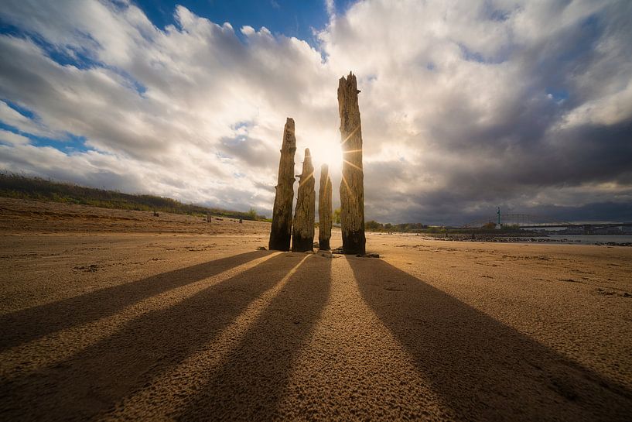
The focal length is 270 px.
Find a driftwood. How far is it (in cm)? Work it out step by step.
Location: (350, 168)
Opposite edges: (349, 73), (353, 253)
Span in pixels = sqrt((353 - 349)^2 + (253 - 73)^2) = 180 px
Real span ≈ 200.0 cm
Distance = focal length * real span / span in pixels = 270 * 200.0 / 180 = 300.0 cm
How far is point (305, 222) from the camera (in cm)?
341.7
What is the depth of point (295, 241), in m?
3.39
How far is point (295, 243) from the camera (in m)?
3.38
